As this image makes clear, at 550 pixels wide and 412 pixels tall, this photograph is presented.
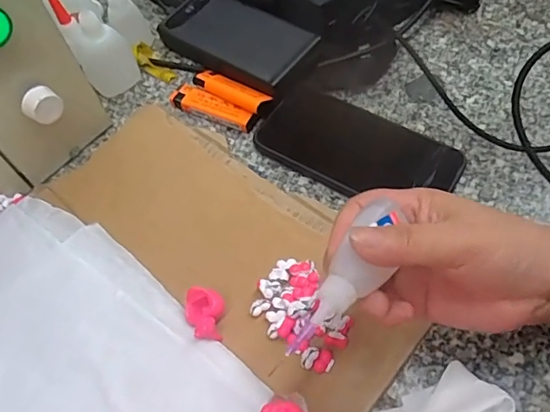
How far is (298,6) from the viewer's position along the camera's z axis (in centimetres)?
45.8

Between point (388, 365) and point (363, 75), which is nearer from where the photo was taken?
point (388, 365)

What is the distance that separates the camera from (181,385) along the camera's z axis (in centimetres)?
32.4

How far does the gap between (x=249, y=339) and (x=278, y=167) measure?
0.148 m

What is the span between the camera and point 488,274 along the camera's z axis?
0.802 feet

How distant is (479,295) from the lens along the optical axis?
256 millimetres

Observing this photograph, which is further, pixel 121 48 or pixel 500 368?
pixel 121 48

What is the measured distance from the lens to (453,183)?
1.315 feet

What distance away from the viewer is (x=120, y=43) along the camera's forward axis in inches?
18.33

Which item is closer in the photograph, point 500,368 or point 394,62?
point 500,368

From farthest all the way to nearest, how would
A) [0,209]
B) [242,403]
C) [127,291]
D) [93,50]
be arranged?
[93,50] → [0,209] → [127,291] → [242,403]

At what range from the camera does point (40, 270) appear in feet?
1.224

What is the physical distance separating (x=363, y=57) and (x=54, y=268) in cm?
31.4

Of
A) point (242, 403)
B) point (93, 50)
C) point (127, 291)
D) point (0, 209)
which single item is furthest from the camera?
point (93, 50)

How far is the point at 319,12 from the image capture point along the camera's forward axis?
45.0 cm

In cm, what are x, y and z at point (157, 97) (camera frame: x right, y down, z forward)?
(-10.8, -10.1, 48.3)

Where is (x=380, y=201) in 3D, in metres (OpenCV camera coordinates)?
(0.055, -0.002, 0.265)

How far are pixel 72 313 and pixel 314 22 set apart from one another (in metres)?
0.309

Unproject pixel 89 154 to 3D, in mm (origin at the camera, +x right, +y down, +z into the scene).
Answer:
(-161, -45, 458)

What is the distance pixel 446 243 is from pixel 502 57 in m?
0.308

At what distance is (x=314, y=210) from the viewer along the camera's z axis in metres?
0.398

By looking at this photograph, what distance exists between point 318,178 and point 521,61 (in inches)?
9.01

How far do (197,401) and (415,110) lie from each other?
293 millimetres
